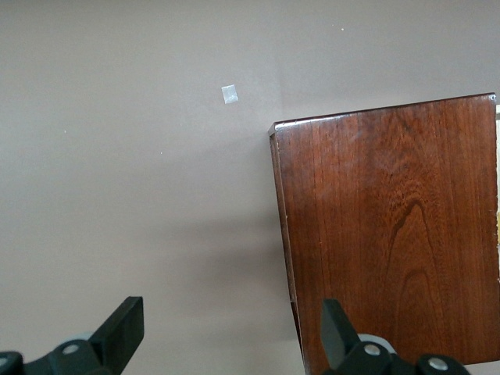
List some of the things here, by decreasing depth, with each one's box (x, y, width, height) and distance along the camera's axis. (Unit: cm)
small white tape piece: [222, 84, 16, 20]; 54.4 cm
brown wooden box: [270, 94, 230, 281]; 36.3 cm

